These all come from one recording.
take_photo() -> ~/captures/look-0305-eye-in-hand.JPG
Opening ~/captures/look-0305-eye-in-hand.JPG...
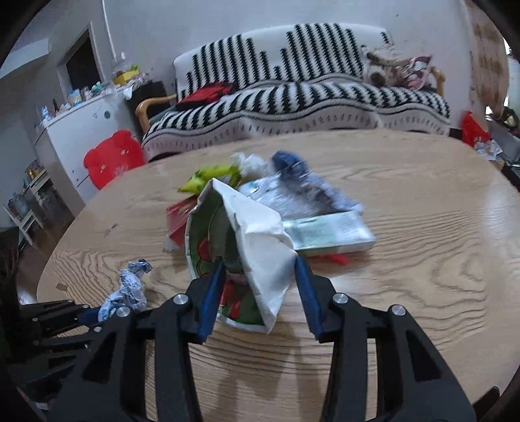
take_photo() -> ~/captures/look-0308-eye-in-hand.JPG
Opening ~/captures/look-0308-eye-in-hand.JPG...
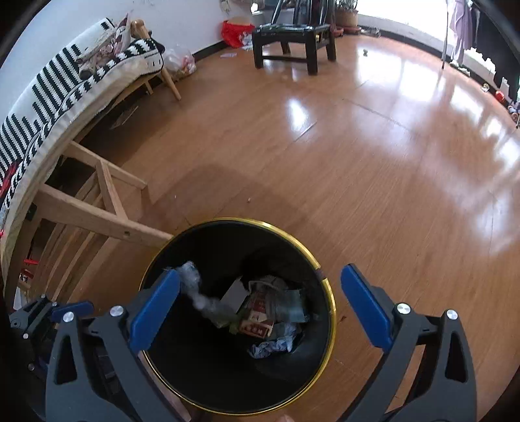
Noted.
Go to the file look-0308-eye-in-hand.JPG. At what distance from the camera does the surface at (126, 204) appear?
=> approximately 69.7 cm
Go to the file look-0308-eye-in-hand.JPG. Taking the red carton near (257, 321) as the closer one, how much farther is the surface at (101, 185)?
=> approximately 5.6 cm
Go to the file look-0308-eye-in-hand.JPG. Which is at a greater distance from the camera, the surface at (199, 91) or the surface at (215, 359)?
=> the surface at (199, 91)
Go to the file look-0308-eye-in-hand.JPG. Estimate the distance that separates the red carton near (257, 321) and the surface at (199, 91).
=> approximately 127.3 cm
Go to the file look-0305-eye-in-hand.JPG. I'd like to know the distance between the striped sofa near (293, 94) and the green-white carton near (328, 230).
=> approximately 77.5 cm
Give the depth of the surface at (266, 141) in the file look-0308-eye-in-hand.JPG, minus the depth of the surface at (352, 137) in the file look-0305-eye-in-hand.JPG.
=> 30.4 cm
